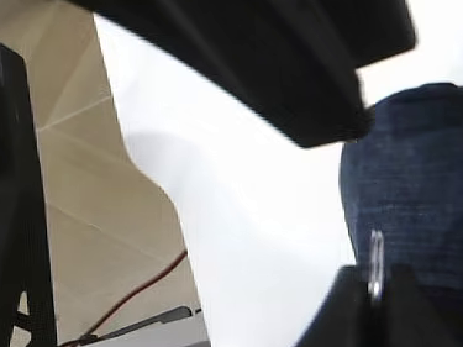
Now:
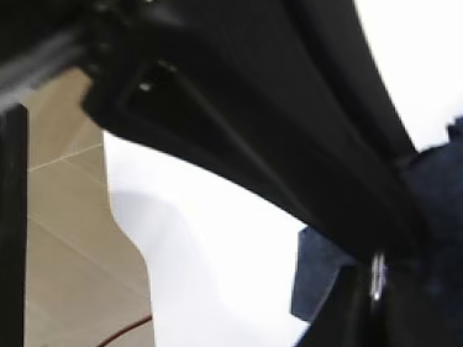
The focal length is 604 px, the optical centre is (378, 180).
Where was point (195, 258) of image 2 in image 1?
[224, 193]
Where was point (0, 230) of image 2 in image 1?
[15, 185]
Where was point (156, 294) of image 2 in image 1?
[188, 234]
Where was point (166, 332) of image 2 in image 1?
[204, 270]
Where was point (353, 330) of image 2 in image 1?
on the gripper
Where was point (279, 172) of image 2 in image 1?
moved
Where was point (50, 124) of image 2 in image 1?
hidden
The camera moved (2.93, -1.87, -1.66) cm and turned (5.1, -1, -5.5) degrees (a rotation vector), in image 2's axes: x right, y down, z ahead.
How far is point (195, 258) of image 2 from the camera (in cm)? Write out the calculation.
Match in image 1: (224, 193)
Lens distortion: small
Corrected for the turn = (224, 193) rotated by (-5.1, 1, 5.5) degrees = (231, 232)
Disparity in x = 231 − 195 = 36 px
Pixels from centre = 231 − 378 = -147 px
Depth = (focal length × move right − pixels from centre × move ahead) / disparity = (604 × 2.93 − (-147) × (-1.66)) / 36 = (1769.72 − 244.02) / 36 = 1525.7 / 36 = 42.4 cm
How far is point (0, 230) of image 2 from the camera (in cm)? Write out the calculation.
Match in image 1: (15, 185)
Lens distortion: too large to triangulate
Depth by eye ≈ 44.2 cm
